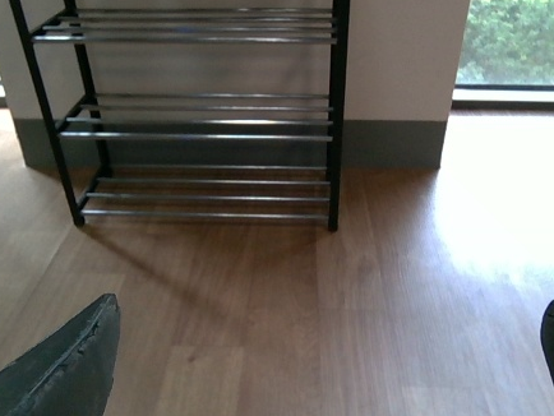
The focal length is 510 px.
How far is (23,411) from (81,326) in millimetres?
19

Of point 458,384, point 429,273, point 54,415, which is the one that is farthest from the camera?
point 429,273

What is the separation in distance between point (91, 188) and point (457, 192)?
0.786 m

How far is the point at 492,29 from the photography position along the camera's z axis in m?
1.397

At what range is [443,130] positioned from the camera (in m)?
1.125

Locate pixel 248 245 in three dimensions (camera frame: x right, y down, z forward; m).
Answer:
(-0.052, 0.069, 0.935)

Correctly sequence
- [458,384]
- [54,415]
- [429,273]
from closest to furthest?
[54,415] < [458,384] < [429,273]

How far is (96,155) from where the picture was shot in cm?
119.6

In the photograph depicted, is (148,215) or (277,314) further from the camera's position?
(148,215)

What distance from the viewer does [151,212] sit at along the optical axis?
40.36 inches

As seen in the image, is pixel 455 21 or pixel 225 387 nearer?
pixel 225 387

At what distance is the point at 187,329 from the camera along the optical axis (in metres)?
0.765

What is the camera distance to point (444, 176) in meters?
1.141

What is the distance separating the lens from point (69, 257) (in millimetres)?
913

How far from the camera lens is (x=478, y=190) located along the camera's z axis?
1.083 meters

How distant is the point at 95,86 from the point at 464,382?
93.8cm

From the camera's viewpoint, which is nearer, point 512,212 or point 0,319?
point 0,319

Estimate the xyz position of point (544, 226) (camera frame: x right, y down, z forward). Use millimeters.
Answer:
(518, 36, 966)

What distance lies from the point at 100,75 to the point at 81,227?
13.75 inches

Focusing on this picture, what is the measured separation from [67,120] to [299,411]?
2.363ft

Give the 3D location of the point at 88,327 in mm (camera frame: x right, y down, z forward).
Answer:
(-32, 20, 86)

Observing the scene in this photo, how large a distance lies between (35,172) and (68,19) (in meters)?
0.387

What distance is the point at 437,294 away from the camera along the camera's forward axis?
81.7 cm
